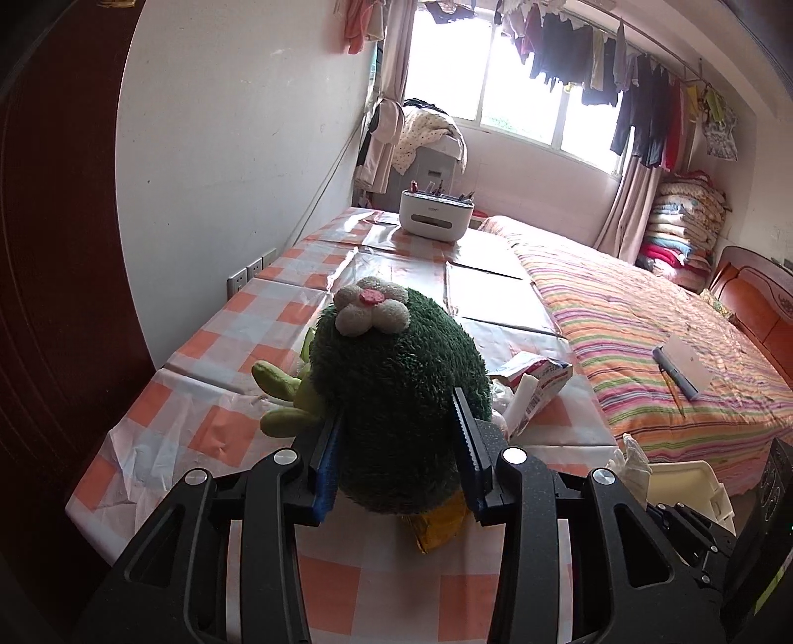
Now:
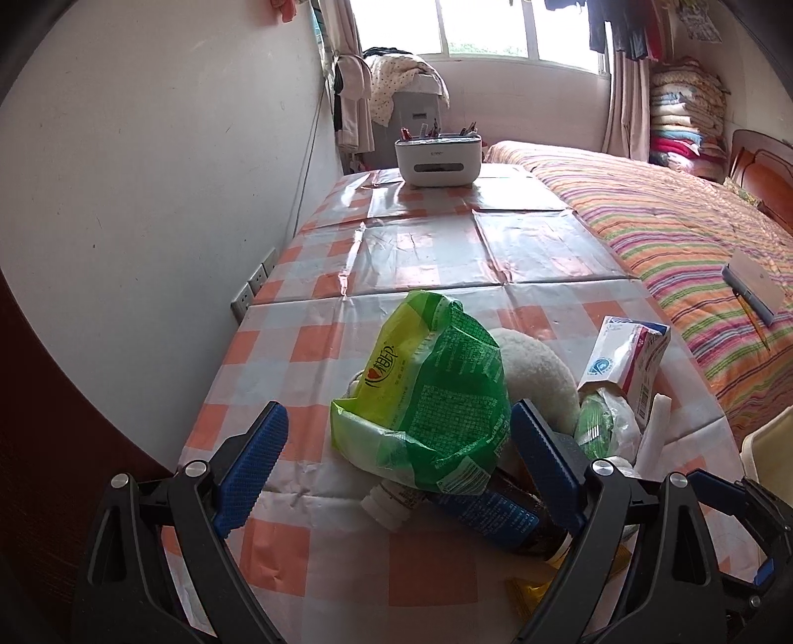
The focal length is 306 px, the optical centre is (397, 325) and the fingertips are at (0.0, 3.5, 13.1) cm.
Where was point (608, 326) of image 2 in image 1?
[520, 355]
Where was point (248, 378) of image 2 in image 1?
[241, 323]
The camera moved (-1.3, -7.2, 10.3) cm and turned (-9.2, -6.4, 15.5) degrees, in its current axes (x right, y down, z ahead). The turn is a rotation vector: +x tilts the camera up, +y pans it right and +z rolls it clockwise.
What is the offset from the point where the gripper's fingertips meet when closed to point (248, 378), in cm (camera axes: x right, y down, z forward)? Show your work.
Same point in image 1: (241, 323)
Lens distortion: small
Corrected for the turn = (241, 323) rotated by (9.2, 6.4, -15.5) degrees = (280, 311)
Shift in y = 311 - 378 = -67 px
Pixels from centre = 311 - 325 = -14 px
Depth = (focal length * move down - pixels from centre * move ahead) / shift = (306 * (-7.2) - (-14) * 10.3) / (-67) = (-2203.2 - (-144.2)) / (-67) = -2059 / (-67) = 30.7 cm
Right of the camera ~ -16.6 cm
Down from the camera ~ 5.9 cm
Offset = (right, down, depth) - fingertips = (-16.6, 5.9, 30.7) - (0.0, 3.5, 13.1) = (-16.6, 2.4, 17.6) cm
Between the fingers? no
